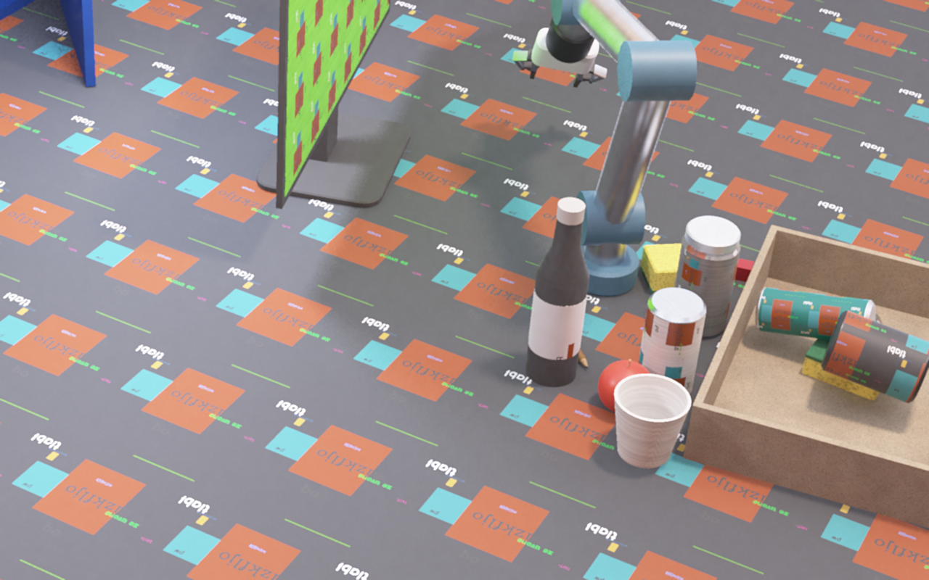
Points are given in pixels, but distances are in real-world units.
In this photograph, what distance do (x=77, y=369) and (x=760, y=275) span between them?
32.36 inches

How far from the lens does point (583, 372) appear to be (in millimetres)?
2194

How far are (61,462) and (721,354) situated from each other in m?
0.737

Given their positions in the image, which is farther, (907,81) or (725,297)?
(907,81)

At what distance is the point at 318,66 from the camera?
2.322 meters

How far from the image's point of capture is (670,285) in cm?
232.8

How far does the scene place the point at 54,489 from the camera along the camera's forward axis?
1960mm

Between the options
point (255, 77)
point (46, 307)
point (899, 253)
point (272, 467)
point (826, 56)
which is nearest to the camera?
point (272, 467)

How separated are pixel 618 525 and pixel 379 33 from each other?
3.693 ft

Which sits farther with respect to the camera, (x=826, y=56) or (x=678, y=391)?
(x=826, y=56)

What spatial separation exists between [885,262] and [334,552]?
0.820 m

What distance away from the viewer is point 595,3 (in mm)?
2231

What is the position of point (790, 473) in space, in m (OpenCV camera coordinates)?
(0.354, 0.200, 2.038)

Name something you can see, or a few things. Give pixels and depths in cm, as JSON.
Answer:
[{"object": "can", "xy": [673, 335], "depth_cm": 209.6}]

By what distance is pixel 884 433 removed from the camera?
84.09 inches

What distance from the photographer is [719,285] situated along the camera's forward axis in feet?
7.279

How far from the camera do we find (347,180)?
97.82 inches

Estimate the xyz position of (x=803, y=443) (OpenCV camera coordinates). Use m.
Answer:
(0.363, 0.165, 2.010)
